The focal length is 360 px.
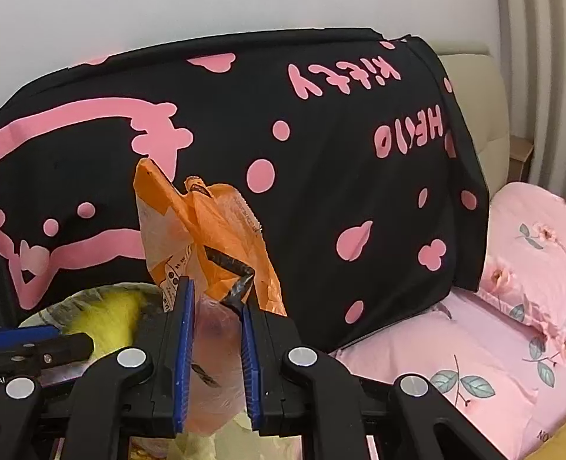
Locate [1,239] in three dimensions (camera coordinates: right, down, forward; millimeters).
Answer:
(-331, 18, 340)

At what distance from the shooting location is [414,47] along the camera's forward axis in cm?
73.7

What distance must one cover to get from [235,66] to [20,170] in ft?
1.047

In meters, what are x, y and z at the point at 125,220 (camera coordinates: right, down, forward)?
(-0.168, -0.009, 0.363)

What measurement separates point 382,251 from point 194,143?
412 millimetres

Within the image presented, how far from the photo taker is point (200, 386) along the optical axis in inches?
5.59

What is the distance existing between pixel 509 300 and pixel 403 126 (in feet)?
1.515

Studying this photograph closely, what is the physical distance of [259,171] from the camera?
45.2 cm

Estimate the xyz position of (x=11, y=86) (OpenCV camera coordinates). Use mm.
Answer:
(-332, -177, 334)

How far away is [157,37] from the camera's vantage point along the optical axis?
0.436 m

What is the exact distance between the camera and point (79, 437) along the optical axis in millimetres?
51

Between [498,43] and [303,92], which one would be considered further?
[498,43]

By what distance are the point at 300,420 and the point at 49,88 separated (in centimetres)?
45.1

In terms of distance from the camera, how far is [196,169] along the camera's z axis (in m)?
0.402

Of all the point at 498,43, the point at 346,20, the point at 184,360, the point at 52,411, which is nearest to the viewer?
the point at 52,411

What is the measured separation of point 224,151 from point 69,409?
385 mm

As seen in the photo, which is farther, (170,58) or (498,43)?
(498,43)

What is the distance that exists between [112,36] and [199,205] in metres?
0.400

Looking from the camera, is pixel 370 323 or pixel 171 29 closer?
pixel 171 29

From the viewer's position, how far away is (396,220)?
674 mm

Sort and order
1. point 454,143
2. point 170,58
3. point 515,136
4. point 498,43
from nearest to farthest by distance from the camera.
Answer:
point 170,58 → point 454,143 → point 498,43 → point 515,136

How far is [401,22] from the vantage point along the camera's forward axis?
0.776m

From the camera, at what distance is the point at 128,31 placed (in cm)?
40.5
